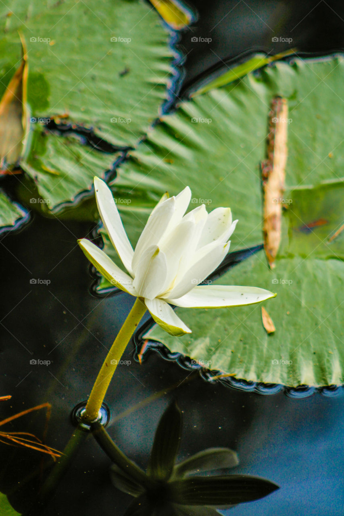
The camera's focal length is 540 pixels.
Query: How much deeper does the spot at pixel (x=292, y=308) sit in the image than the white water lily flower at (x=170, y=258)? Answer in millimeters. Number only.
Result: 93
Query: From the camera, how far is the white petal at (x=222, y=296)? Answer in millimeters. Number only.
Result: 289
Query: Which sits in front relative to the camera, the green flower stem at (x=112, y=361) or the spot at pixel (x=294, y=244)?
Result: green flower stem at (x=112, y=361)
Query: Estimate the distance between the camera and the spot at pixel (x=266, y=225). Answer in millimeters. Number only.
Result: 386
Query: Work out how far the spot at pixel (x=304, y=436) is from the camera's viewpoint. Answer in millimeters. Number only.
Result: 337
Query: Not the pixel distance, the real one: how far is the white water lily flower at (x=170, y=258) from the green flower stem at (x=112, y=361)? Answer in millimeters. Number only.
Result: 69
